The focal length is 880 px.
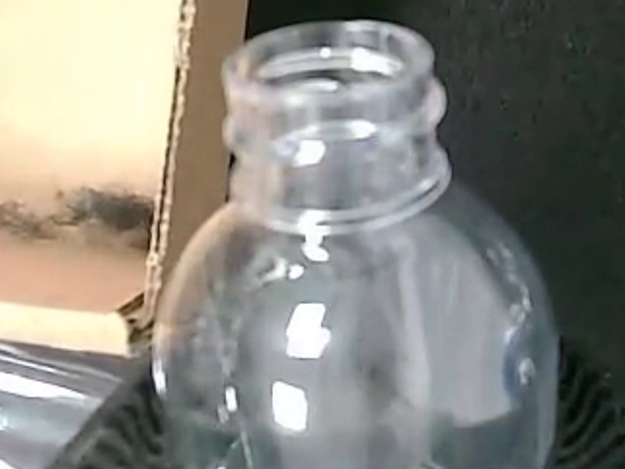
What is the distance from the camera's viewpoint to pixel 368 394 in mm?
100

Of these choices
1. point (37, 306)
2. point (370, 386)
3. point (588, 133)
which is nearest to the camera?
point (370, 386)

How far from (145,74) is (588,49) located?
0.087 meters

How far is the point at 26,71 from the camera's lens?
0.591 ft

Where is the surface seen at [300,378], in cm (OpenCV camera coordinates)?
(-0.1, 1.6, 10.1)

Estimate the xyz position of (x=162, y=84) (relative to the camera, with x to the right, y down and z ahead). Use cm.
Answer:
(-2.9, -2.9, 17.6)

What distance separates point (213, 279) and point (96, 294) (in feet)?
0.137

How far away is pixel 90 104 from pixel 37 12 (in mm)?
20

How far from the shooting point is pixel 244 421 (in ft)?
0.336

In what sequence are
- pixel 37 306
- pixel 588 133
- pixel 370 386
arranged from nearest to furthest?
pixel 370 386
pixel 37 306
pixel 588 133

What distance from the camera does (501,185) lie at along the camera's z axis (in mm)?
174

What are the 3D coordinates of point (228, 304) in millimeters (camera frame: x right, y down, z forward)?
(-10, 8, 106)

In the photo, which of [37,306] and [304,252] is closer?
[304,252]

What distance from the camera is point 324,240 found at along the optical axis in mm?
103

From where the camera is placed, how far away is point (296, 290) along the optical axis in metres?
0.103

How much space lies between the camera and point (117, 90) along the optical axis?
0.177 meters

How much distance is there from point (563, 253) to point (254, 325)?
0.091m

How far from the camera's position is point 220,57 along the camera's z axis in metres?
0.149

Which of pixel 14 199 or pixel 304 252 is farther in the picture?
pixel 14 199

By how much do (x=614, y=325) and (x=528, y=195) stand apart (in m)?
0.032

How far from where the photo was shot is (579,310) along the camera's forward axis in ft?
0.578

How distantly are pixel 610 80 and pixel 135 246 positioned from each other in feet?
0.324
